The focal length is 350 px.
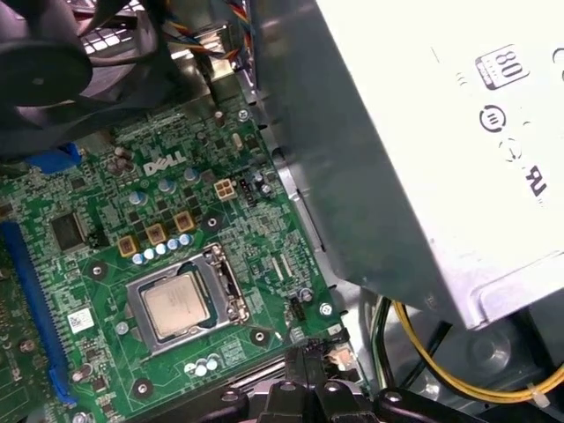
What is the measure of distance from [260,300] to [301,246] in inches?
1.63

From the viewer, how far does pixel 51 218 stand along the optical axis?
0.213 meters

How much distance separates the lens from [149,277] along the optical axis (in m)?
0.207

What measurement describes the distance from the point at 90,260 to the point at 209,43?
0.479ft

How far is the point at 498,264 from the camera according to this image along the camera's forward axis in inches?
3.02

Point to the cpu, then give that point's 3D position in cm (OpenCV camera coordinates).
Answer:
[180, 304], at (-5.9, 5.2, 20.5)

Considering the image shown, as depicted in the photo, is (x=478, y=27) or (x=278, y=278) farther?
(x=278, y=278)

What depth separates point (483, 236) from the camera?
0.253 ft

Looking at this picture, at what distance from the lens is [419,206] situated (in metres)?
0.078

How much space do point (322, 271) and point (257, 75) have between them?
0.411ft

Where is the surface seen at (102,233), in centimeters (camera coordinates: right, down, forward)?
(-10.9, 1.1, 21.2)

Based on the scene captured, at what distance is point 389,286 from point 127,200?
167 millimetres

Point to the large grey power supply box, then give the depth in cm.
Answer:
(423, 150), 7.9 cm

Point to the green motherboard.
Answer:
(106,204)

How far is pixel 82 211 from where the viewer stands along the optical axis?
0.702ft

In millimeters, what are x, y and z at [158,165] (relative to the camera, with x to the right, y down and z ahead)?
(-77, -32, 219)

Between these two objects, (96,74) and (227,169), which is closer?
(96,74)

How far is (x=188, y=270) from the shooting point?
0.209 metres

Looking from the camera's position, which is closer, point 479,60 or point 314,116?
point 479,60

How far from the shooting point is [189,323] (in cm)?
20.5
